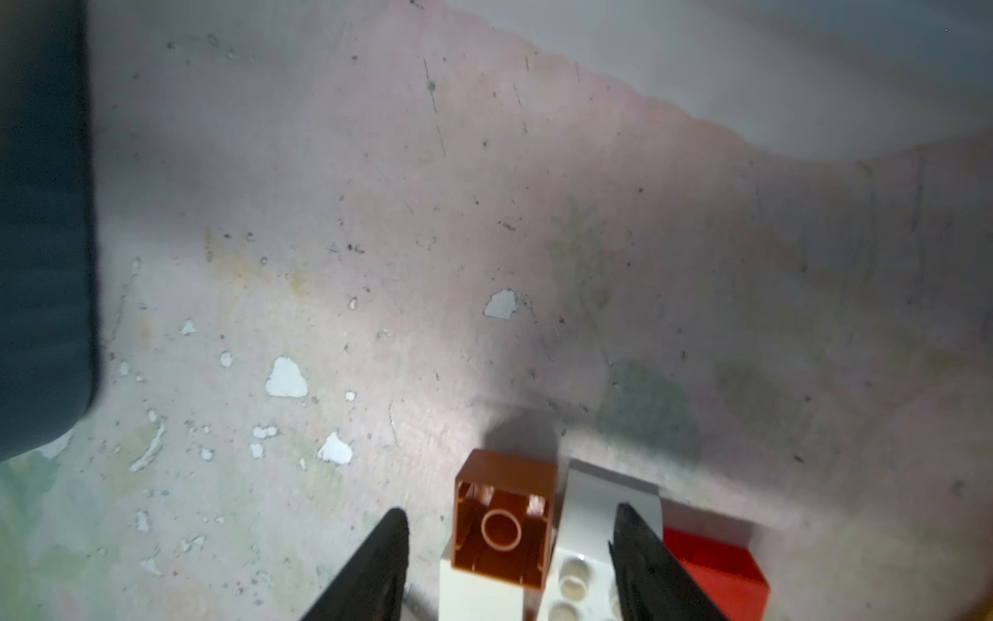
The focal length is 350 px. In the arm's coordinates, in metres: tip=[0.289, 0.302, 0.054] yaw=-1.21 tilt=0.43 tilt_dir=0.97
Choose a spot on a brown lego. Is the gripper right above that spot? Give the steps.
Brown lego: pixel (505, 486)
Where the gripper would land: (515, 484)
Error right in the picture ~ -0.002 m
Error up in the picture ~ 0.002 m
Picture right, in the arm's axes = (cos(yaw), sin(yaw)) = (cos(-1.21), sin(-1.21)) = (0.353, -0.936)
Picture up, in the arm's axes = (-sin(yaw), cos(yaw)) = (0.936, 0.353)
Move = error right * picture right + error up * picture up = -0.002 * (0.353, -0.936) + 0.002 * (0.936, 0.353) = (0.001, 0.003) m
Target = tip + move = (0.289, 0.302) + (0.001, 0.003) = (0.290, 0.305) m
Length of the move = sqrt(0.001**2 + 0.003**2) = 0.003 m
Lined up (within 0.02 m)? 0.003 < 0.02, so yes
